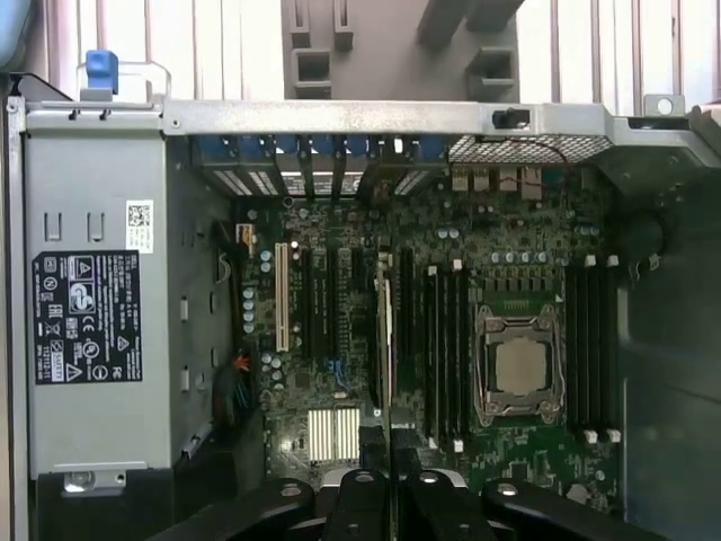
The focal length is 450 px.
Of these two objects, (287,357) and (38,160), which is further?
(287,357)

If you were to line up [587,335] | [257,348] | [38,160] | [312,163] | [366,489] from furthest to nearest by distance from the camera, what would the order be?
1. [587,335]
2. [257,348]
3. [312,163]
4. [38,160]
5. [366,489]

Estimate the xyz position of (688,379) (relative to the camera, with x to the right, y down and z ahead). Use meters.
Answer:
(0.235, 0.073, 0.314)

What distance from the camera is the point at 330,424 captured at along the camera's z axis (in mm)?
360

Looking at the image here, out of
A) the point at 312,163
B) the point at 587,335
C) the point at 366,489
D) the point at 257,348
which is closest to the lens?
the point at 366,489

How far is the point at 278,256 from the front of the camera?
0.350 m

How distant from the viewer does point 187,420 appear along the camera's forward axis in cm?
24.5

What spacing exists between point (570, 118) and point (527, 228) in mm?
162

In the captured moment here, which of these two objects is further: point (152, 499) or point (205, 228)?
point (205, 228)

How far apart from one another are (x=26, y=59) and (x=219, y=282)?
0.259m

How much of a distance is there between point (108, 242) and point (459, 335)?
268 millimetres

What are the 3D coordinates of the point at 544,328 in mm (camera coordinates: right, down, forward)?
(158, 44, 377)

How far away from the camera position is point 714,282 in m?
0.290

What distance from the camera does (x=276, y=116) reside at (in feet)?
0.707

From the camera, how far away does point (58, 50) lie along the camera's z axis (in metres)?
0.369

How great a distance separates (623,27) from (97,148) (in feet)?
1.479

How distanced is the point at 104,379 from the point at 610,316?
383 mm

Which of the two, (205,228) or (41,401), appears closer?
(41,401)

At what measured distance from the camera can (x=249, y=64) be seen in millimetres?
382

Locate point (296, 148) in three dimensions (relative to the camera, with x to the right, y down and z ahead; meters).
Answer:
(-0.034, -0.072, 0.250)

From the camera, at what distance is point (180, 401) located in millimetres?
236

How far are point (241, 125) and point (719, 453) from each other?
35.5cm

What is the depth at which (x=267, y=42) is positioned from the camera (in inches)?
15.05
